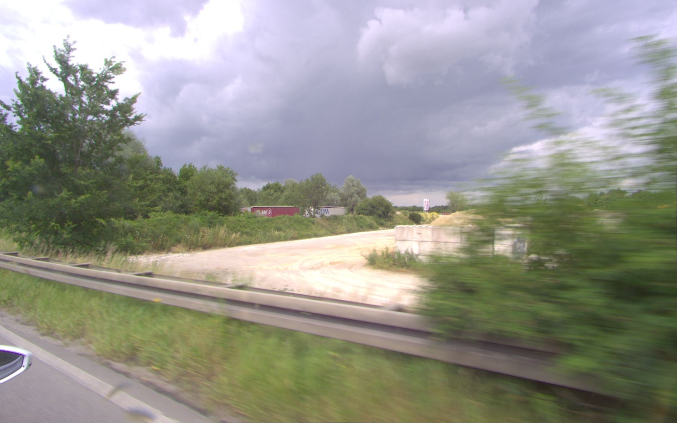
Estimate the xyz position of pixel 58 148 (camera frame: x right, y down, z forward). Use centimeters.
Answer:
(-1129, -267, 1394)

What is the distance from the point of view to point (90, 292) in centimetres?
576

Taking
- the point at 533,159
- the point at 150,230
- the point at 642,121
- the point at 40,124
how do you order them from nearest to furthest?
the point at 533,159, the point at 642,121, the point at 40,124, the point at 150,230

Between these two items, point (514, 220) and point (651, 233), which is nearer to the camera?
point (651, 233)

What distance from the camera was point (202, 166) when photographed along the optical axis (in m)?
49.8

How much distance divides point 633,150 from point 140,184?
15877 mm

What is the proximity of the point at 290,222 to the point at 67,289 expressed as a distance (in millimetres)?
45870

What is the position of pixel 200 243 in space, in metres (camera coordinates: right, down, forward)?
(-14.72, 2.58, 36.75)

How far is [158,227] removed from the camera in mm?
34964

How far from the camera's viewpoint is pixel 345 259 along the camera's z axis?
26.1 metres

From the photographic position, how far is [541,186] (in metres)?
2.05

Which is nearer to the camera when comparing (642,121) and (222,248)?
(642,121)

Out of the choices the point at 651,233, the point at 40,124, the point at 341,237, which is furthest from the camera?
the point at 341,237

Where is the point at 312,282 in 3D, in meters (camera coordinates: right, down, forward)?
(-1.26, 2.96, 16.46)

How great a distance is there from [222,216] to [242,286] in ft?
99.3

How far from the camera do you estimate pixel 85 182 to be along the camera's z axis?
42.0 feet

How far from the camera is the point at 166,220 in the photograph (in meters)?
36.5

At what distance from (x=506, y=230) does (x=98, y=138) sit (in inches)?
659

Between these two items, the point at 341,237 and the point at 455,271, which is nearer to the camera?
the point at 455,271

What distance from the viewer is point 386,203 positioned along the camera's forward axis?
79.3m

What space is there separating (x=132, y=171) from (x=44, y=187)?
10.5 ft

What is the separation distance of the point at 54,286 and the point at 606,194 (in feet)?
27.1

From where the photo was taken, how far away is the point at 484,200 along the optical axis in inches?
104
